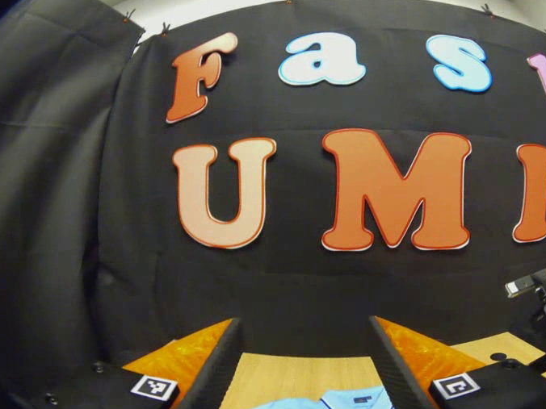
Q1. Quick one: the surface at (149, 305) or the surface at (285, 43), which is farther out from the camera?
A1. surface at (149, 305)

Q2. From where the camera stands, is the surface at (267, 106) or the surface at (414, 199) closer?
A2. surface at (414, 199)

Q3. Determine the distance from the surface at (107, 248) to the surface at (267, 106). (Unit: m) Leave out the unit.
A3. 0.755

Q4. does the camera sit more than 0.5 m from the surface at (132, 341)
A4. Yes.

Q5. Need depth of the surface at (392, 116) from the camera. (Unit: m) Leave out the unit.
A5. 0.572

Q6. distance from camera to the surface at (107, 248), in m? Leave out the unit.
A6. 0.772

